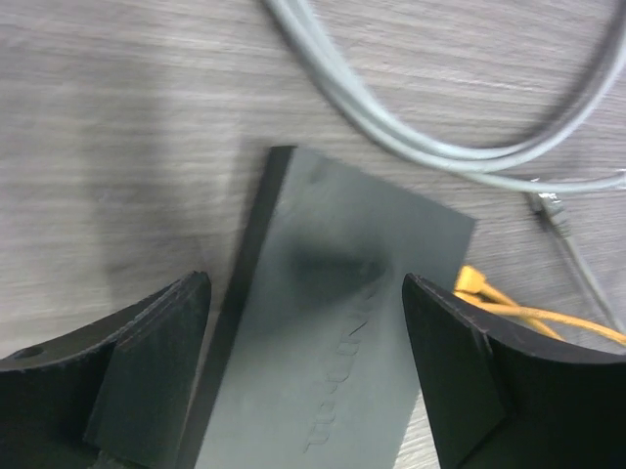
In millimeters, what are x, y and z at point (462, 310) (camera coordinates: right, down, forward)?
(40, 20, 102)

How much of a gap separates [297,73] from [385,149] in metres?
0.05

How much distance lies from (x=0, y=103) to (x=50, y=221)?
0.125 feet

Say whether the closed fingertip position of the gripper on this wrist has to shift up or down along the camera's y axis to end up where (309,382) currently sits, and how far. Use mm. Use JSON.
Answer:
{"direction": "down", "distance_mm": 40}

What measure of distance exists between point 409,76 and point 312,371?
138 mm

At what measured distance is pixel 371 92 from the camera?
0.17 meters

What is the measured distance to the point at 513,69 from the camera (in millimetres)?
206

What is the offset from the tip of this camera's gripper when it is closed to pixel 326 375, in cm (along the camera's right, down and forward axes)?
(0.8, 3.9, 0.7)

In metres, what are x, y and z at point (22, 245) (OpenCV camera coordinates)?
(-0.096, 0.003, 0.125)

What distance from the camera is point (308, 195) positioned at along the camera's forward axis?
0.14 meters

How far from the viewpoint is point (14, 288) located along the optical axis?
12.6cm

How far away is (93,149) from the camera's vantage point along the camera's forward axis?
129 millimetres

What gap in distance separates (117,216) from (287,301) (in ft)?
0.22

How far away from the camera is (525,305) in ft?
0.81

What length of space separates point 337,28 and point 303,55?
0.066 ft

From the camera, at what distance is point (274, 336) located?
0.14m

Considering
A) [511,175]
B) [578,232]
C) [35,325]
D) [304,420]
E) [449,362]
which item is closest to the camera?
[449,362]

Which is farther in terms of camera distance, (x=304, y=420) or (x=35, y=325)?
(x=304, y=420)

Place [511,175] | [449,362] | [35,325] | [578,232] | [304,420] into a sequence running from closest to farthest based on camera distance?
1. [449,362]
2. [35,325]
3. [304,420]
4. [511,175]
5. [578,232]

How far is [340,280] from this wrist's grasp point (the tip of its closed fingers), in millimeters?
14

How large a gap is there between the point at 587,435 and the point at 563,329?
0.26 m

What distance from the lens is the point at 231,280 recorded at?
0.509 feet

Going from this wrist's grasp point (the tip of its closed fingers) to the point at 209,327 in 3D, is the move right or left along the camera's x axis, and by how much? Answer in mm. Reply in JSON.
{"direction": "left", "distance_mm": 39}

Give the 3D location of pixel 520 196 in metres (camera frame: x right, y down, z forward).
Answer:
(0.123, -0.024, 0.227)

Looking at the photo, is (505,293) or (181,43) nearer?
(181,43)

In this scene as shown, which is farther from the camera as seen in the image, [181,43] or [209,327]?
[209,327]

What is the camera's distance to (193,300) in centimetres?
12.9
